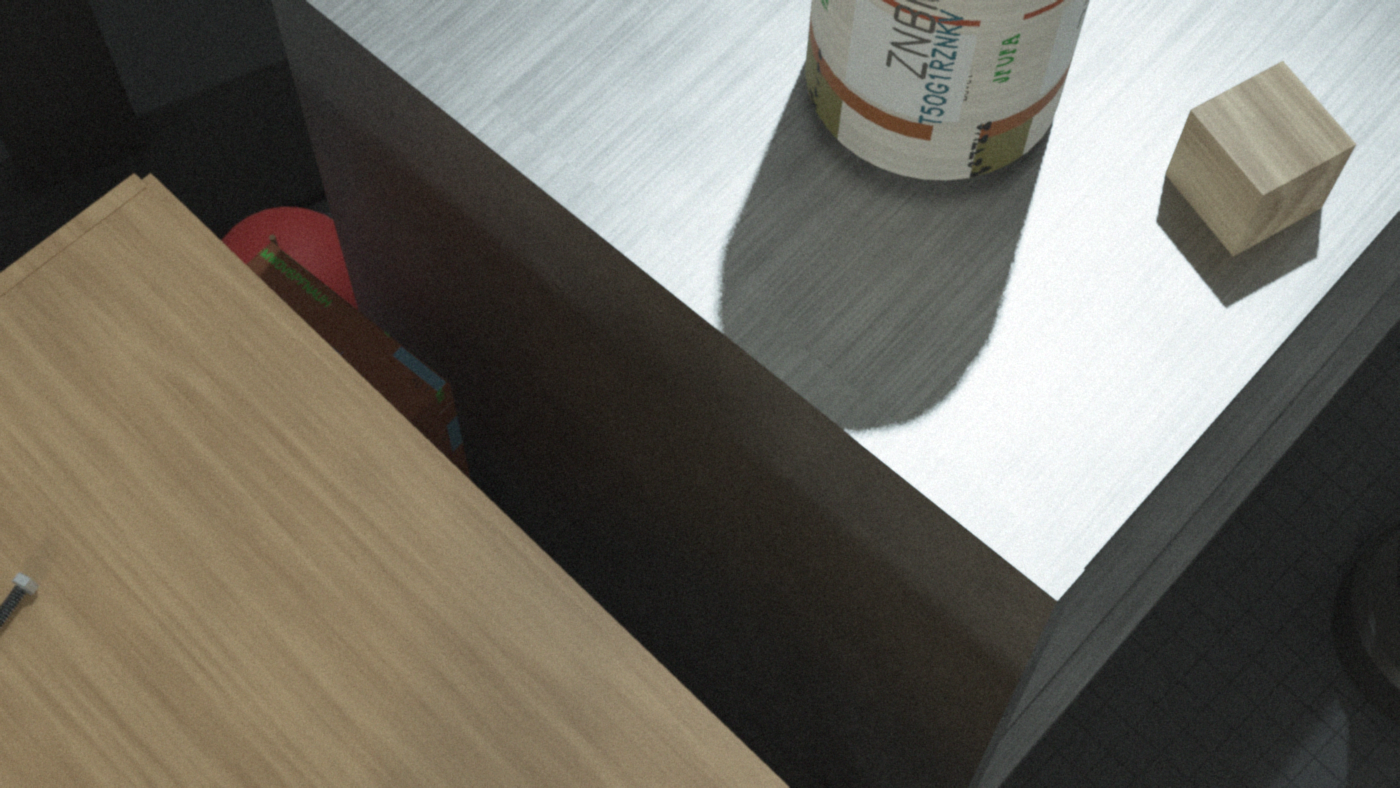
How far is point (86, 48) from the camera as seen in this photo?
83.8cm

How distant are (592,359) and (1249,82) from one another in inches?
8.46

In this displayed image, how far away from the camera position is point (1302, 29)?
598 mm

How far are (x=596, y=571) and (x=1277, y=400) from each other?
0.27 meters

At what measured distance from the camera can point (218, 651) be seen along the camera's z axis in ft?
1.73

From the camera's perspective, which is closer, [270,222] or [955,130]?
[955,130]

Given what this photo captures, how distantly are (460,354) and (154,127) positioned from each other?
26.3 centimetres

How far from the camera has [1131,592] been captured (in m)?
0.82

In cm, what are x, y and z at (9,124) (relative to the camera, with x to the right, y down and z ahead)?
(-28.9, -11.3, 85.4)

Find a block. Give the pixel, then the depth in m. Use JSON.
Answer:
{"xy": [1258, 157], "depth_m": 0.540}

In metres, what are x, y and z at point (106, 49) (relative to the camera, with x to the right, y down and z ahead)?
(-0.246, -0.143, 0.844)

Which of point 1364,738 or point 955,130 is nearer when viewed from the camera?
point 955,130

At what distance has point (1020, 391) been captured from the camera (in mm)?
543

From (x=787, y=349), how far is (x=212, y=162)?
44.3 cm

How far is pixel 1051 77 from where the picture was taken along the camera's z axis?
541 millimetres

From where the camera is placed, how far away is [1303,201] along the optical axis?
1.828 feet

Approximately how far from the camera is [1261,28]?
598mm

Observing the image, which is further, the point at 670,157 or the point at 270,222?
the point at 270,222
